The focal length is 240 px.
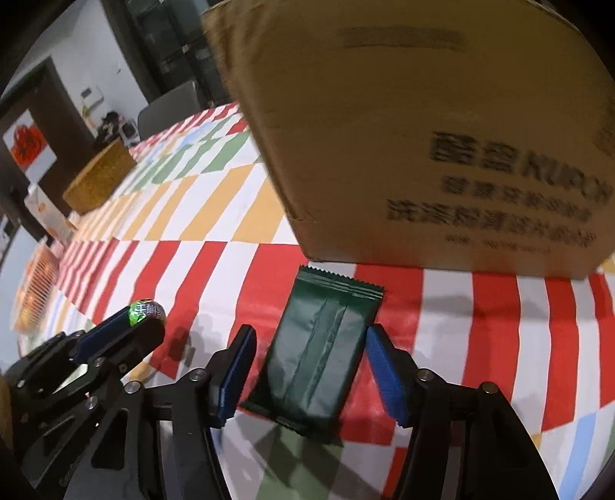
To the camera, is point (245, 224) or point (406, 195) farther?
point (245, 224)

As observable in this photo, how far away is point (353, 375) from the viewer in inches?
4.03

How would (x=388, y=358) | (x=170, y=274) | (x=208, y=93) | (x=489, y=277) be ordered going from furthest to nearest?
(x=208, y=93) → (x=170, y=274) → (x=489, y=277) → (x=388, y=358)

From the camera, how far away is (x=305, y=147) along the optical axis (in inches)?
2.69

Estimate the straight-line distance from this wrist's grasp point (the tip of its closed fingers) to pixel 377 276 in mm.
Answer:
48

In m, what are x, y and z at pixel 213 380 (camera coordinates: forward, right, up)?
(0.072, -0.035, -0.041)

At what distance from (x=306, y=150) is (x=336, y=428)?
0.12 metres

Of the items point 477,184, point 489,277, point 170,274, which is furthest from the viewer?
point 170,274

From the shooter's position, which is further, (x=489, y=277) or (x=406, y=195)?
(x=489, y=277)

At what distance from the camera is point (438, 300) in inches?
4.60

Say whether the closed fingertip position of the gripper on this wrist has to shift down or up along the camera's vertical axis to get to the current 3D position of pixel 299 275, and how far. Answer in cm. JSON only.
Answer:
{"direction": "up", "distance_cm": 3.1}

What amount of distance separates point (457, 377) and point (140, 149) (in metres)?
0.83

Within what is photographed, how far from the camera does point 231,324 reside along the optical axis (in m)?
0.14

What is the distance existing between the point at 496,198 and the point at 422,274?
0.230 feet

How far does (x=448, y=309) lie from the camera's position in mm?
112

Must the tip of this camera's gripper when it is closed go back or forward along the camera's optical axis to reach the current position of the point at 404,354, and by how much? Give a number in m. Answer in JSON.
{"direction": "back", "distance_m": 0.041}

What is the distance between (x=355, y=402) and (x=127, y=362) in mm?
113

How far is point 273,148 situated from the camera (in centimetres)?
7.2

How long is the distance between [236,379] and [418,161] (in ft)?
0.33

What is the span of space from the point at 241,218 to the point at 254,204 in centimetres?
1.8

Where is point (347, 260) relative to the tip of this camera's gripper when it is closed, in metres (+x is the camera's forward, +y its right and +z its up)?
(0.004, 0.019, 0.039)

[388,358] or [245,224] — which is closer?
[388,358]

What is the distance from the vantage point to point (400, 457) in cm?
7.9

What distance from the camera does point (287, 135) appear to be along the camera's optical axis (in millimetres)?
66

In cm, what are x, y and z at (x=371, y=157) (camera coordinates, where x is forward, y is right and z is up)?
(6.6, 1.9, 3.3)

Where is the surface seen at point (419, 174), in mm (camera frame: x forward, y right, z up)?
(67, 35, 29)

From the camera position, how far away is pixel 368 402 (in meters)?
0.10
